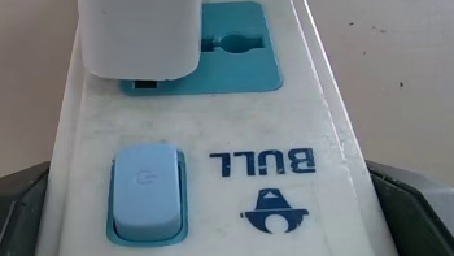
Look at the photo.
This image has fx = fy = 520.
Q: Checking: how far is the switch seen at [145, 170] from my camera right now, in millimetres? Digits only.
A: 89
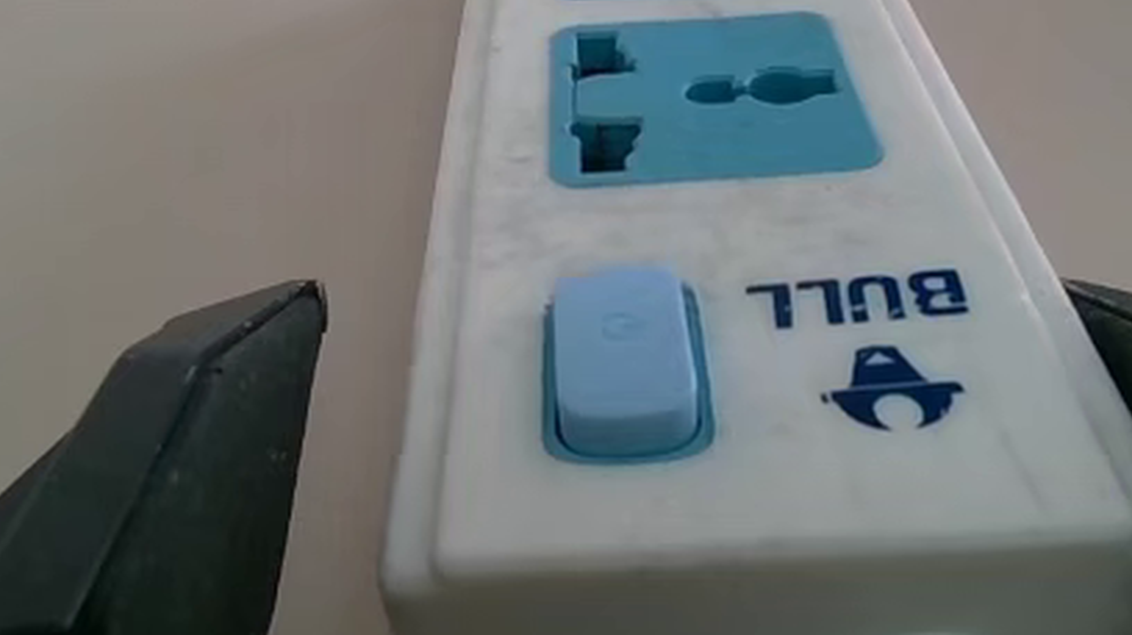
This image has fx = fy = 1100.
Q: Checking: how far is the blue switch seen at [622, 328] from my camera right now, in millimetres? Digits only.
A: 84
